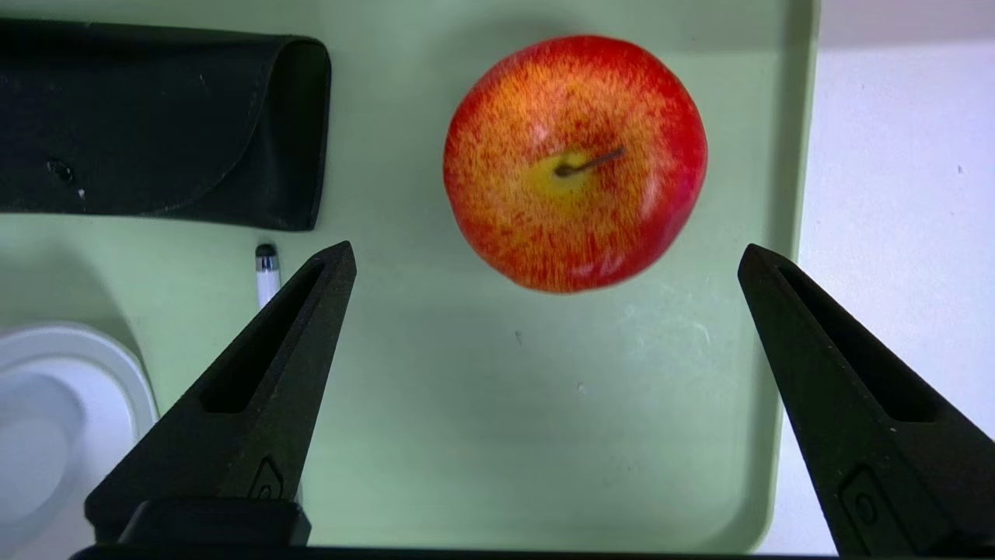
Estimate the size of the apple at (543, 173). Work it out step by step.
Physical span ~ 7.1 cm
Edges: (451, 205), (701, 121)
Span in the image = sqrt((701 - 451)**2 + (205 - 121)**2) = 264 px
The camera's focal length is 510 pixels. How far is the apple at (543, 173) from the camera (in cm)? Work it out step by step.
Depth = focal length * physical span / span in the image = 510 * 7.1 / 264 = 13.7 cm
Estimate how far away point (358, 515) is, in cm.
24.2
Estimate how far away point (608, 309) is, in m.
0.211
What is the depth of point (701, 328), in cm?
21.0
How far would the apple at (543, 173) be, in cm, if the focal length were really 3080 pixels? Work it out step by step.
Depth = focal length * physical span / span in the image = 3080 * 7.1 / 264 = 82.8 cm
